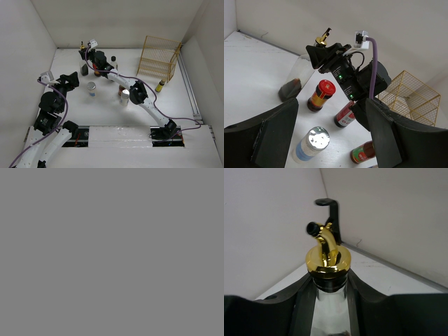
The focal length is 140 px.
From the lens, the spot at pixel 389,145 is about 9 cm away.
Comparing the spot at pixel 383,113 with the red-lidded jar @ 322,93, the object at greater depth is the red-lidded jar @ 322,93.
Taking depth into account, the bottle @ 299,74 and the red-lidded jar @ 322,93 are 10 cm apart.
The photo places the bottle @ 299,74 at a depth of 44 cm.
Between the spot at pixel 243,48 and the spot at pixel 378,157, the distance is 67 cm.
The distance between the lens and the spot at pixel 312,135 is 33 cm.
The z-distance from the camera to the silver-lidded jar @ 311,141 is 32 cm.
